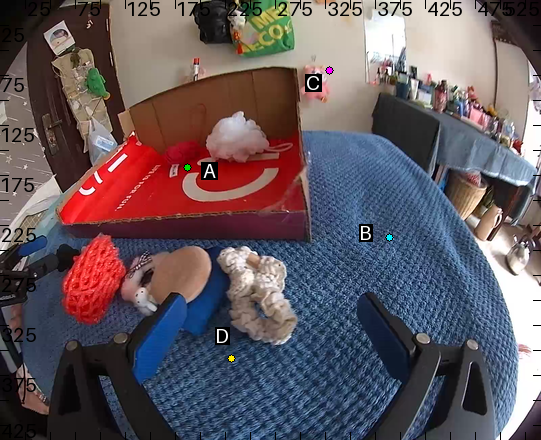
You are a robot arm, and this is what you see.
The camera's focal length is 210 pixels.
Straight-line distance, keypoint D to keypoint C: 140.1 centimetres.
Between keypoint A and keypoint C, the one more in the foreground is keypoint A.
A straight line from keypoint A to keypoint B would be 30.5 centimetres long.
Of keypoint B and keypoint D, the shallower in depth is keypoint D.
